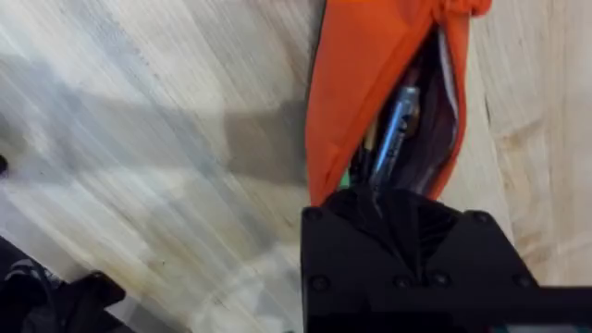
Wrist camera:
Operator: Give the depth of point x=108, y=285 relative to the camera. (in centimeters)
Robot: 35.5 cm
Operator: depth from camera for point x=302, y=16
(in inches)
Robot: 9.6 in
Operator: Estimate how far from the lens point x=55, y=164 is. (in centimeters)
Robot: 28.3 cm
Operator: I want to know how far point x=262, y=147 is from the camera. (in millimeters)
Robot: 294 mm
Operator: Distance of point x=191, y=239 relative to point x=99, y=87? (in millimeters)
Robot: 163 mm
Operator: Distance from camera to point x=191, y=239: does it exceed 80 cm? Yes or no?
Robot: no
